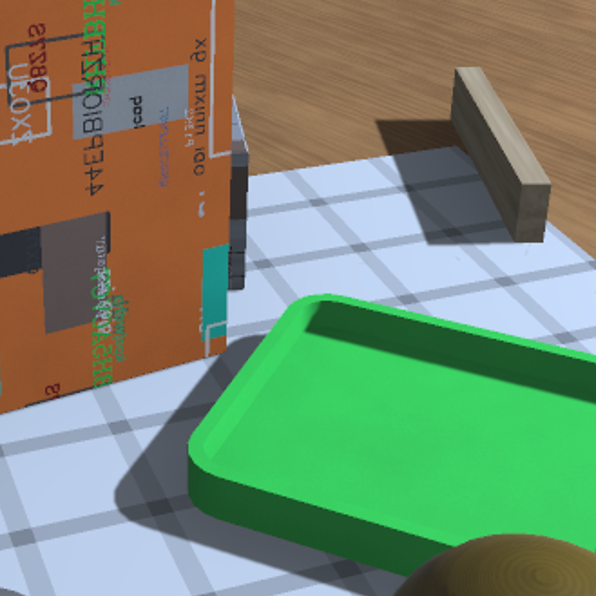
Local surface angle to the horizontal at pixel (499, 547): 26 degrees
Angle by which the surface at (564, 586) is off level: 9 degrees
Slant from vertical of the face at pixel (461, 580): 63 degrees
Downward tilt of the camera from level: 31 degrees
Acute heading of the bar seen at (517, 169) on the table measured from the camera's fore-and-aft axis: 8 degrees
